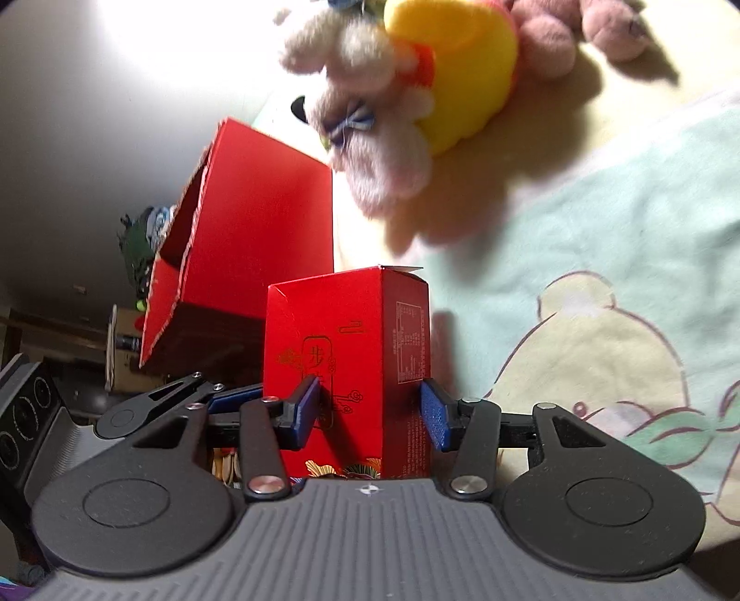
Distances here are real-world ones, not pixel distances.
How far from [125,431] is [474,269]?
0.882 ft

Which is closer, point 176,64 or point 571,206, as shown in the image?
point 571,206

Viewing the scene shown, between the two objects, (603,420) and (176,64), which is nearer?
(603,420)

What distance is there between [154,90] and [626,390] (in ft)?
3.244

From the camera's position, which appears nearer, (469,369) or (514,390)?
(514,390)

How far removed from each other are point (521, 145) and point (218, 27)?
2.337 ft

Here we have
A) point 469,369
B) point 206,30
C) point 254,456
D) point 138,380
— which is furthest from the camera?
point 138,380

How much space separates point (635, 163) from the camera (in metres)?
0.125

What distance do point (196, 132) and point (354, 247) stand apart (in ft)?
2.547

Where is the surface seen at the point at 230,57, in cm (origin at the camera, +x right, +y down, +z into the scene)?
(-31.5, -54.4, 58.2)

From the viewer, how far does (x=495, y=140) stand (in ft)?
0.654

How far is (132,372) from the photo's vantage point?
48.60 inches

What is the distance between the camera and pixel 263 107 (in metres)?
0.719

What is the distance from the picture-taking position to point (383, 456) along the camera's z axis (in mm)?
119

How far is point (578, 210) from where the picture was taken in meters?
0.149

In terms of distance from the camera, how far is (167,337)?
31.6 cm

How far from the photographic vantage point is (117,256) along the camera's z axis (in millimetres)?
1253

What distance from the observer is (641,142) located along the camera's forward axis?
0.122 metres

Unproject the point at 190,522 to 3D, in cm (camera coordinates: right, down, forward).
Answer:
(-2.9, 3.6, 4.1)

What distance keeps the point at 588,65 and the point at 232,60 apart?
0.746m

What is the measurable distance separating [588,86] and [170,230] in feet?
1.723

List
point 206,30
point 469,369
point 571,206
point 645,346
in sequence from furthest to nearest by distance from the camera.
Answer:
point 206,30 > point 469,369 > point 571,206 > point 645,346

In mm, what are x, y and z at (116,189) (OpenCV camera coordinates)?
(-868, -374, 893)
